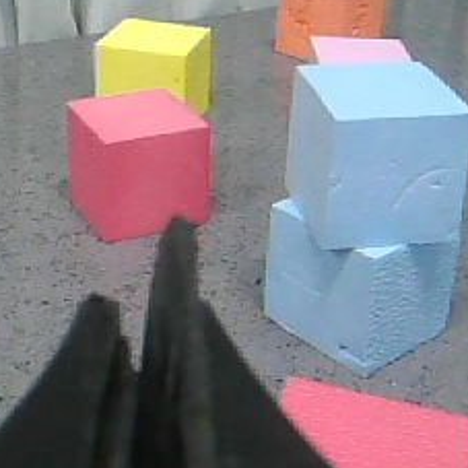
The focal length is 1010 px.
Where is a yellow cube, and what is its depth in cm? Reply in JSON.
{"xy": [155, 64], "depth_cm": 64.4}
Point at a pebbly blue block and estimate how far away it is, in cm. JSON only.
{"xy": [361, 287], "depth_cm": 42.6}
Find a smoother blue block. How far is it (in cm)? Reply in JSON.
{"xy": [378, 153], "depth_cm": 40.4}
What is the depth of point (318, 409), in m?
0.326
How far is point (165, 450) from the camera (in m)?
0.099
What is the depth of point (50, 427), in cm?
8.9
